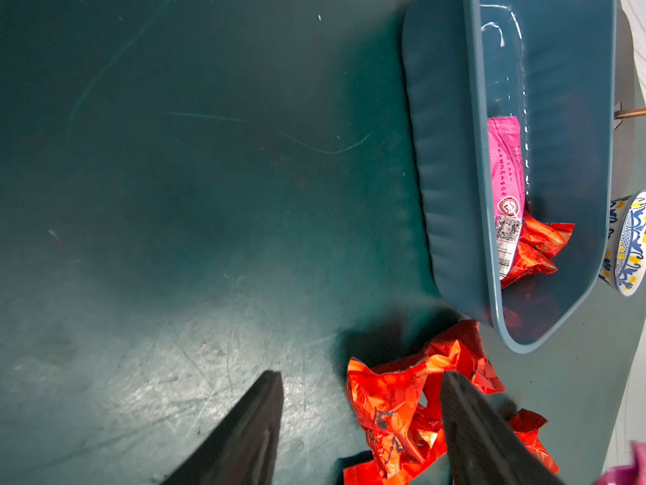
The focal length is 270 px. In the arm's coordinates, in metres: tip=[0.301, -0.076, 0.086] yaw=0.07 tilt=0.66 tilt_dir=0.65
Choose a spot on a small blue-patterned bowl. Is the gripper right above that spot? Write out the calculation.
Small blue-patterned bowl: pixel (634, 236)
Going straight down, the gripper lands at: (293, 315)
Offset right in the picture ≈ 0.441 m
Offset up in the picture ≈ 0.016 m
Picture right, in the arm's axes = (cos(yaw), sin(yaw)) = (cos(0.07), sin(0.07)) = (0.998, 0.070)
Picture up, in the arm's axes = (-sin(yaw), cos(yaw)) = (-0.070, 0.998)
Move = offset right × picture right + offset up × picture up = 0.441 × (0.998, 0.070) + 0.016 × (-0.070, 0.998) = (0.439, 0.047) m
Goal = tip + move = (0.301, -0.076) + (0.439, 0.047) = (0.740, -0.029) m
Distance to move = √(0.439² + 0.047²) = 0.442 m
Lined up (within 0.02 m)? 0.442 ≥ 0.02, so no
